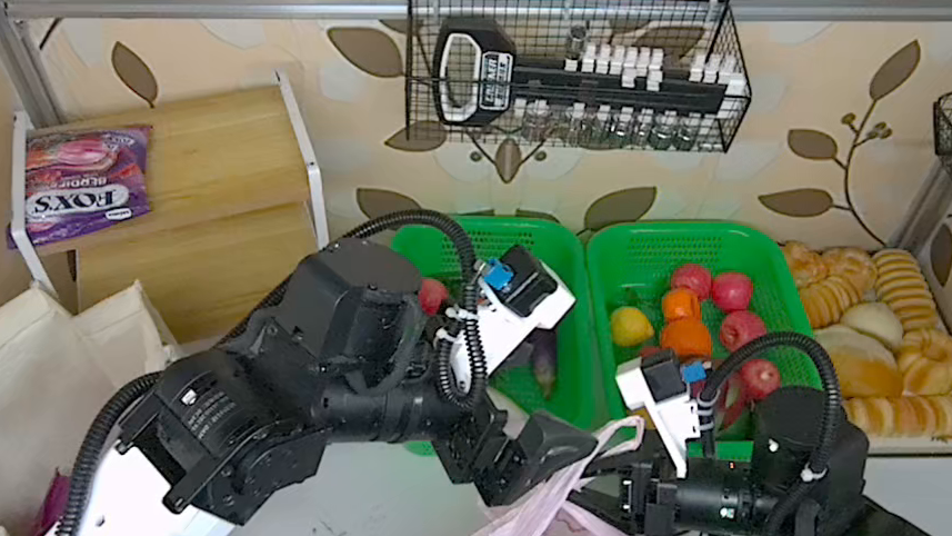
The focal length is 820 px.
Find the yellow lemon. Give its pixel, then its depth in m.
(630, 327), 1.090 m
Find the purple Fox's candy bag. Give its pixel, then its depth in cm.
(78, 179), 81.4 cm
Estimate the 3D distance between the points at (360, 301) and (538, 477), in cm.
18.4
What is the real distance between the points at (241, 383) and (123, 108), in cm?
75.7
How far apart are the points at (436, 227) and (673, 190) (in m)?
0.739
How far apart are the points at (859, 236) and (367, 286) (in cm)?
103.3
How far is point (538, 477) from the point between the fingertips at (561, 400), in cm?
7.4
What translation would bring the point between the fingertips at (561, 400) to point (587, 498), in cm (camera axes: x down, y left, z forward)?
8.3, -2.9, 6.9
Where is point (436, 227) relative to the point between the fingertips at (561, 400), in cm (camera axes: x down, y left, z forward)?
-11.4, 8.9, -7.6
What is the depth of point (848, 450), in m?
0.537
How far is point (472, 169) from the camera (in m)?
1.130
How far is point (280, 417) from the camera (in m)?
0.417
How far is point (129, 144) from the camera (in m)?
0.847
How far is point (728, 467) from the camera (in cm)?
62.7
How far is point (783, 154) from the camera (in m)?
1.107
